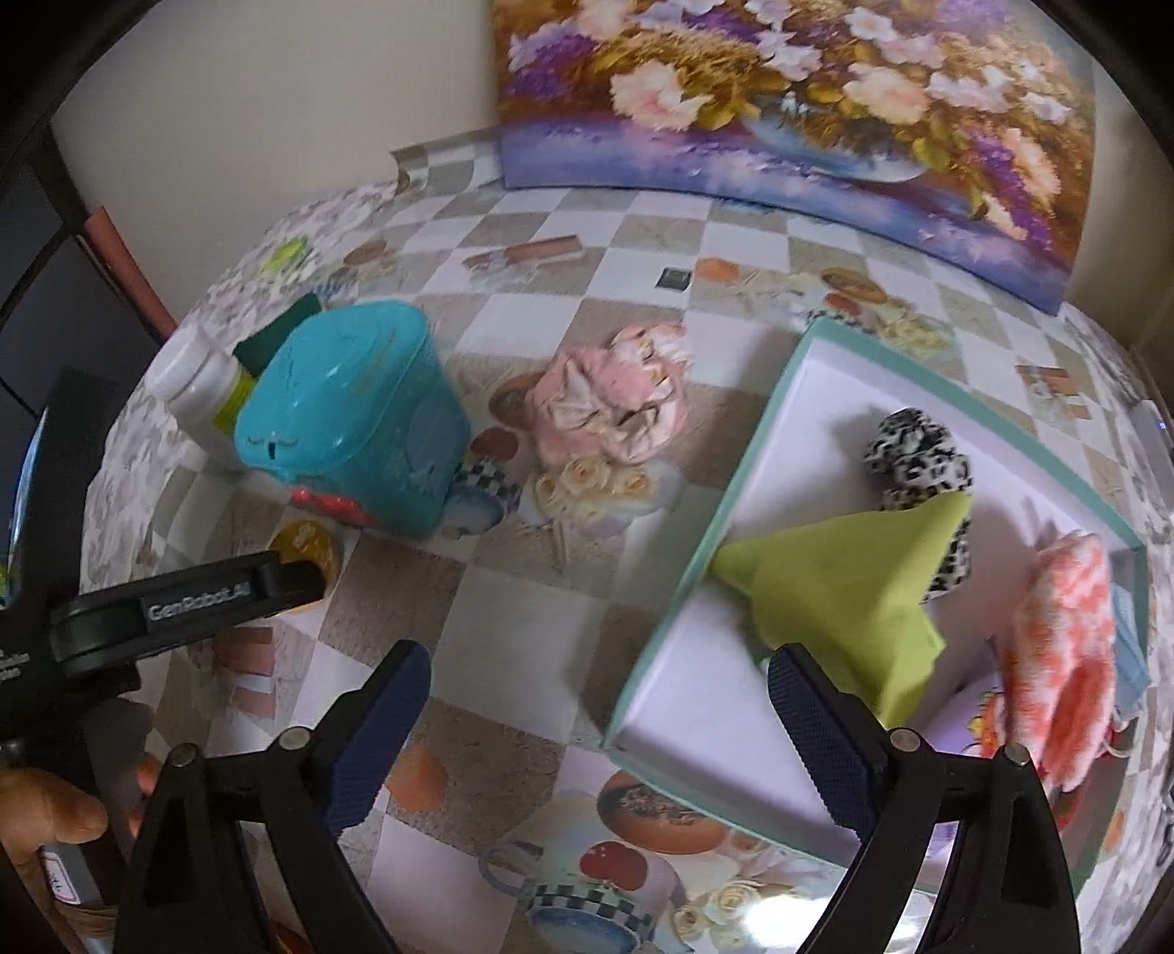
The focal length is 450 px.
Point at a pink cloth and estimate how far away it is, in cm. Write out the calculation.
Pixel: (613, 402)
Edge pixels: (526, 403), (683, 391)
Span in the image = sqrt((683 - 526)^2 + (403 - 391)^2) = 157 px
True span ≈ 7.5 cm
Distance = focal length * true span / span in the image = 450 * 7.5 / 157 = 21.5 cm
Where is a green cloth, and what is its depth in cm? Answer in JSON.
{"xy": [841, 588], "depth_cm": 12.4}
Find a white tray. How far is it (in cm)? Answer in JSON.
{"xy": [695, 723], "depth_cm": 15.8}
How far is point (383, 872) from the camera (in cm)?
13.8
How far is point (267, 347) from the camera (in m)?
0.256
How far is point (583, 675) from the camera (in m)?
0.174
